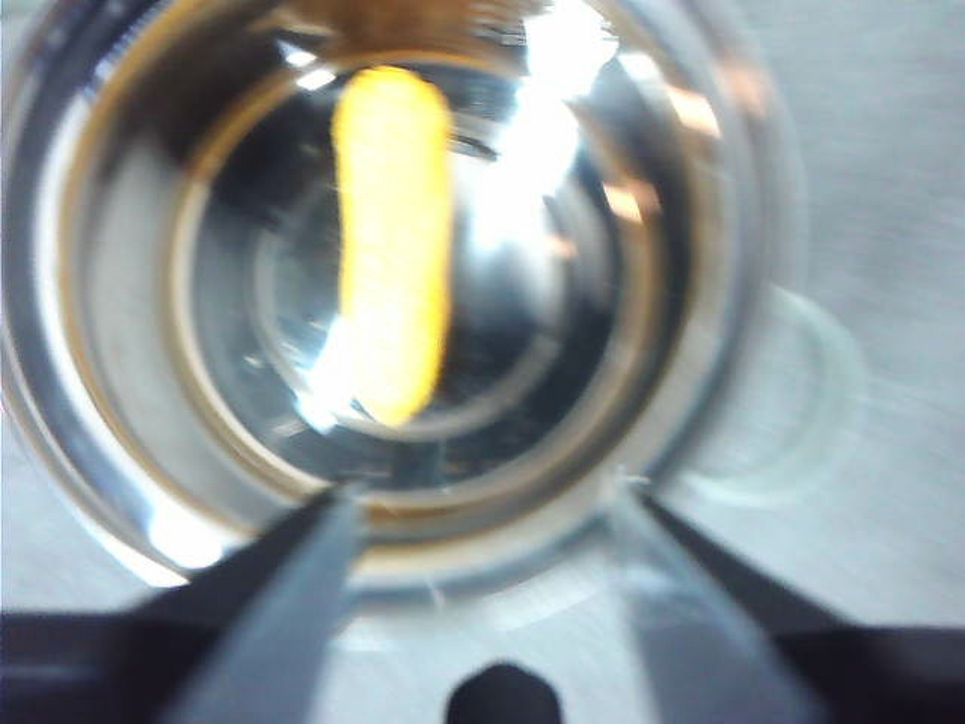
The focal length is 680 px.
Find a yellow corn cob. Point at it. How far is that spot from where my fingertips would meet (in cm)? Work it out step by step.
Where the fingertips would meet: at (493, 491), depth: about 13.4 cm
Yellow corn cob: at (394, 119), depth: about 26.1 cm
Forward = object depth - fingertip depth = 26.1 - 13.4 = 12.7 cm
Right of the fingertips: about -3.8 cm
Down from the fingertips: about -11.8 cm
Straight-line distance = sqrt(forward^2 + right^2 + down^2) = sqrt(12.7^2 + (-3.8)^2 + (-11.8)^2) = 17.7 cm
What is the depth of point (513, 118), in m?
0.27
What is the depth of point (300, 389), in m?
0.29
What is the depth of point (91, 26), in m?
0.21
